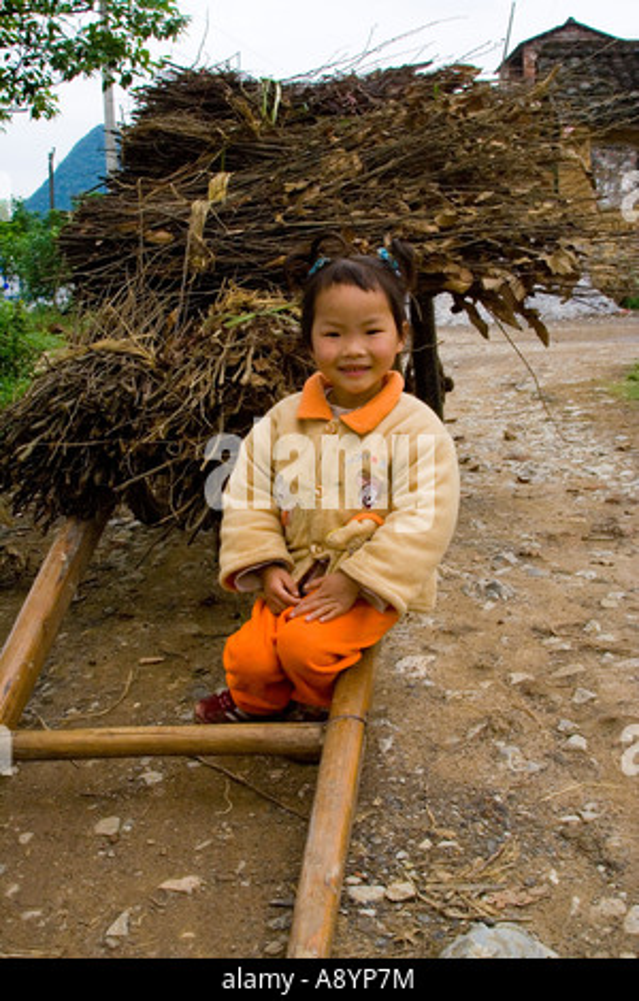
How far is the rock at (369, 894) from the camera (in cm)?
184.5
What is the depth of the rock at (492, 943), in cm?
160.6
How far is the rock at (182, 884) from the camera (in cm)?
188.2
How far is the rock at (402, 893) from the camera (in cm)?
184.3
